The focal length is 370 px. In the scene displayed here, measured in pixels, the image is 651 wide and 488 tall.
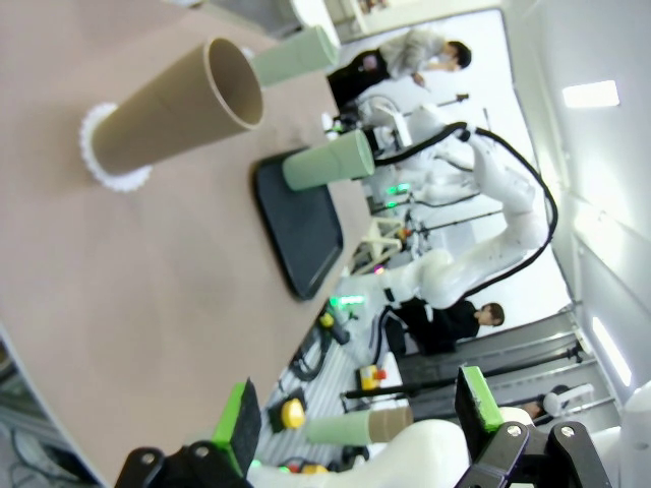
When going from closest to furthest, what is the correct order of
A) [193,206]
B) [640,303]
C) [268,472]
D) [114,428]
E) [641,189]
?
[114,428]
[193,206]
[268,472]
[641,189]
[640,303]

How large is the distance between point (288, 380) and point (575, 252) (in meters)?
4.450

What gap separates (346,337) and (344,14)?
12.080 ft

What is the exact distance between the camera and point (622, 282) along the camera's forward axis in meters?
2.747

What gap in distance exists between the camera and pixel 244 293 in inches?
19.87

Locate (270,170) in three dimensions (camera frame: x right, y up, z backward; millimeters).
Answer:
(-100, 142, -648)

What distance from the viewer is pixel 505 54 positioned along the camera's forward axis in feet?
10.038

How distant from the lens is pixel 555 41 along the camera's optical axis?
260.1cm

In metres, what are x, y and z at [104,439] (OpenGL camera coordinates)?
(-0.190, -0.163, -0.247)

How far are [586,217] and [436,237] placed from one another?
1.862m

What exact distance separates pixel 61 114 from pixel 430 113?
30.71 inches

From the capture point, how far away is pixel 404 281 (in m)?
1.145

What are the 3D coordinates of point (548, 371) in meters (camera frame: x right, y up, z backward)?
(2.461, -1.348, -3.424)

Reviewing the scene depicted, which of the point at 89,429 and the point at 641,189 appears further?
the point at 641,189

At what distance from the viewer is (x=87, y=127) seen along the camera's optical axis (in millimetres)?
297

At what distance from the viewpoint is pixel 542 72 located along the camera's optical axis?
10.240 feet

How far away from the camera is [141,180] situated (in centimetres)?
36.1

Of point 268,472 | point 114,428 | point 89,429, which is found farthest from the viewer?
point 268,472

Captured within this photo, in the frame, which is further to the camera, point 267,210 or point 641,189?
point 641,189

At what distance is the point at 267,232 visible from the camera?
1.976 feet

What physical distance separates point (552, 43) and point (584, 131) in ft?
2.995

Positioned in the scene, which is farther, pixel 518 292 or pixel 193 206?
pixel 518 292

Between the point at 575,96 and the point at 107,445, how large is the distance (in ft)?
12.012
